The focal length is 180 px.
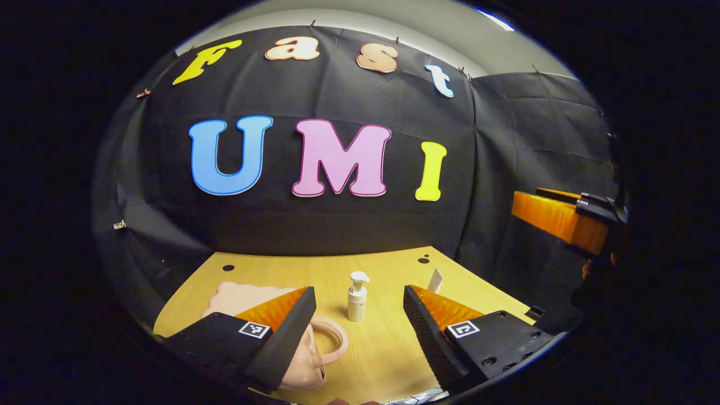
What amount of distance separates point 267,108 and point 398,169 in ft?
1.935

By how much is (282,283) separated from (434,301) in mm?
574

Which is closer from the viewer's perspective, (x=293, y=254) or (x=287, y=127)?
(x=287, y=127)

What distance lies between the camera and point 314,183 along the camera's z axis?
24.98 inches

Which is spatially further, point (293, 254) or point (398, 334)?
point (293, 254)

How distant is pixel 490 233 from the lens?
809 millimetres

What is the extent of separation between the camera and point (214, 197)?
539 millimetres

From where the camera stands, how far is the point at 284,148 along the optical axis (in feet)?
1.863

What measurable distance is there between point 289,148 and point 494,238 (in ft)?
3.538

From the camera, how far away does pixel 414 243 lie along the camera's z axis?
0.859 meters

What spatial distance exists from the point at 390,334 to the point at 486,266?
2.567 ft

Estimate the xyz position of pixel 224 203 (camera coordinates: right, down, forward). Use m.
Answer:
(-0.547, -0.013, 0.559)

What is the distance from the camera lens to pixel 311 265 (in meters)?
0.671

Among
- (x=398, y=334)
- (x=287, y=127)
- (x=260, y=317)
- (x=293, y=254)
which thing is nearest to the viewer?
(x=260, y=317)

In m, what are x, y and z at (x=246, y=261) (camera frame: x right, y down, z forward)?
(-0.487, 0.262, 0.610)

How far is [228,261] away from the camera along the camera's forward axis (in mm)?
576

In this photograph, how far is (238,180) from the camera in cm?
53.2

